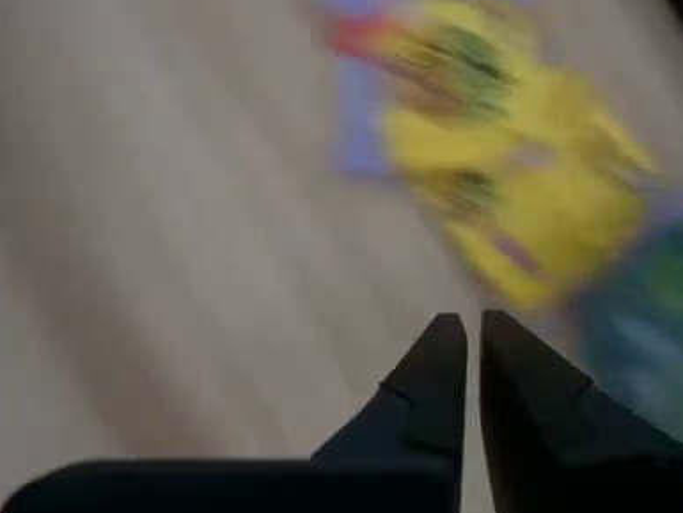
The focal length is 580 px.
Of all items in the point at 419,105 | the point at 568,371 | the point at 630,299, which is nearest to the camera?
the point at 568,371

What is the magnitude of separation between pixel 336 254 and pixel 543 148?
87 mm

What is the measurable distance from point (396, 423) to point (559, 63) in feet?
0.65

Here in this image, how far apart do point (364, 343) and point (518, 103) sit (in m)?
0.11

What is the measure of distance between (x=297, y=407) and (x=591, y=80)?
6.70 inches

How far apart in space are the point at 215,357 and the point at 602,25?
19.9 cm

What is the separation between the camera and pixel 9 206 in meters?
0.23

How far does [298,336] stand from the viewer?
0.723ft

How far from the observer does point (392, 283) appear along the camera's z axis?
21.9 centimetres

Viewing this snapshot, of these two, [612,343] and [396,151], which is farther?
[396,151]

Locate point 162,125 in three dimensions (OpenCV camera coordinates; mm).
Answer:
(-68, -50, 228)

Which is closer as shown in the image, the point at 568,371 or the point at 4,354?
the point at 568,371

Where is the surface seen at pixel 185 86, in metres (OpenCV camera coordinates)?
(-0.060, -0.066, 0.228)

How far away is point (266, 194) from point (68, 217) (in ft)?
0.25

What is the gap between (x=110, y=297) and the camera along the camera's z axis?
226mm

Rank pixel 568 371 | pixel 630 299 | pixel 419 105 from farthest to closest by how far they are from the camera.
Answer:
pixel 419 105
pixel 630 299
pixel 568 371

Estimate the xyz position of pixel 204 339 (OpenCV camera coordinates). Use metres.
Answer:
(-0.050, 0.031, 0.223)

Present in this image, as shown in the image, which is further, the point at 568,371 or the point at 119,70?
the point at 119,70

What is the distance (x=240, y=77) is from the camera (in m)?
0.23

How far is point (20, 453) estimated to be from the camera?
8.84 inches

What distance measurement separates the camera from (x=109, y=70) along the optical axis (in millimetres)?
230

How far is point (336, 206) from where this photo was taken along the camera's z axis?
0.729ft

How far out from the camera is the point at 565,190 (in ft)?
0.68
